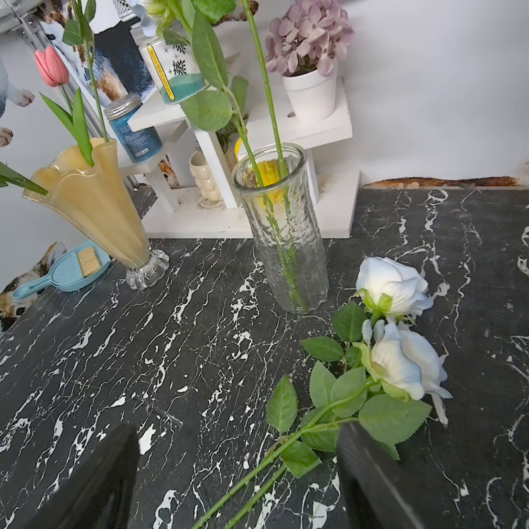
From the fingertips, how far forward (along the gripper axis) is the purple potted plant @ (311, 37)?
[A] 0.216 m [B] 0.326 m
[B] 0.326 m
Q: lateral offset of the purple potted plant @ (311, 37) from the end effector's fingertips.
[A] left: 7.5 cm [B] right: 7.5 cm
[B] right: 7.5 cm
